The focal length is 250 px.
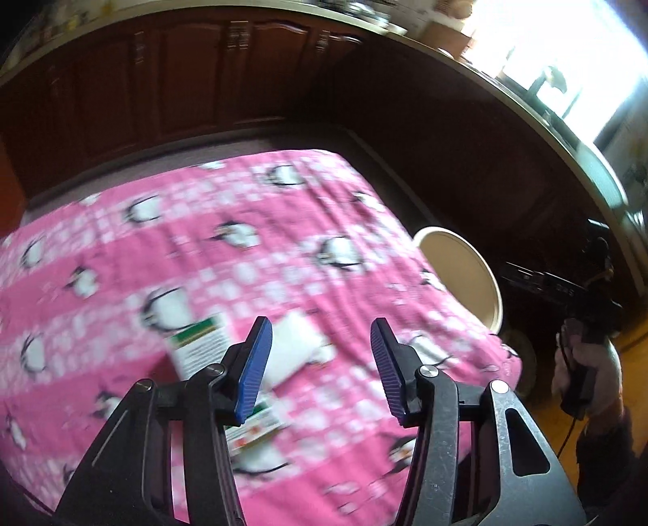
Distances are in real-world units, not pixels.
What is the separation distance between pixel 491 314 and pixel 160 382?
604 mm

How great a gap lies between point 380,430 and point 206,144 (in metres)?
1.37

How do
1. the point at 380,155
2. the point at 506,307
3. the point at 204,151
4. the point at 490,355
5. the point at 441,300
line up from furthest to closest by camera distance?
the point at 380,155 > the point at 204,151 > the point at 506,307 > the point at 441,300 > the point at 490,355

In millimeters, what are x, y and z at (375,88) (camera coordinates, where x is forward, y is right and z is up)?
(1176, 325, 1042)

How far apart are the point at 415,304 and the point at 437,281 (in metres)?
0.07

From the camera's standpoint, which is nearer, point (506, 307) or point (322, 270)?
point (322, 270)

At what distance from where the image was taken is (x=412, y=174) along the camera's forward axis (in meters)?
1.24

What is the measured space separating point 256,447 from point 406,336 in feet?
0.59

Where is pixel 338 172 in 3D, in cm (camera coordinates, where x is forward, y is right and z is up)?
(36.2, 2.8, 14.1)

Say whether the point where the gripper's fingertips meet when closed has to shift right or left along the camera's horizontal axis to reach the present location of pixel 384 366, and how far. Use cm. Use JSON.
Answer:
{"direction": "right", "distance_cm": 2.6}

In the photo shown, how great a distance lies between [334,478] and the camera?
0.449 ft

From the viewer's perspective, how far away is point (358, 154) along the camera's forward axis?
1.42 m

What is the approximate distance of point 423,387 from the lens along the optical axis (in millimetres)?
69

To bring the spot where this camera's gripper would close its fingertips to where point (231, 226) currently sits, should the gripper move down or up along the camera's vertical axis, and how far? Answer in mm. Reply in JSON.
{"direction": "up", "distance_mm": 78}

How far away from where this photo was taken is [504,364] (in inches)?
8.13

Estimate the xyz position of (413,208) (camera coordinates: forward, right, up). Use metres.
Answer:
(1.269, 0.504, 0.307)

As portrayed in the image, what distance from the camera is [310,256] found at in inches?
10.66

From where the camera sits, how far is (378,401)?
0.20m

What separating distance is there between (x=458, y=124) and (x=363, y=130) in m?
0.65

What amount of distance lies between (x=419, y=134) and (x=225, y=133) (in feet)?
3.32

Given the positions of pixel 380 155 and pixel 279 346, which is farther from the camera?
pixel 380 155

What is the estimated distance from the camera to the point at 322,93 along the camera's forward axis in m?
1.18

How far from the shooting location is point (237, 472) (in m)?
0.14

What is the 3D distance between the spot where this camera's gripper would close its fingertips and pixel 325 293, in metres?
0.12

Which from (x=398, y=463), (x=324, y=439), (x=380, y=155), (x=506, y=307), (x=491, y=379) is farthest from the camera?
(x=380, y=155)

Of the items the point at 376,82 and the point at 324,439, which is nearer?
the point at 324,439

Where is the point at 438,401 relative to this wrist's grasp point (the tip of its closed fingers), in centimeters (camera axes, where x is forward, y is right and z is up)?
(-7.1, 3.5, -0.5)
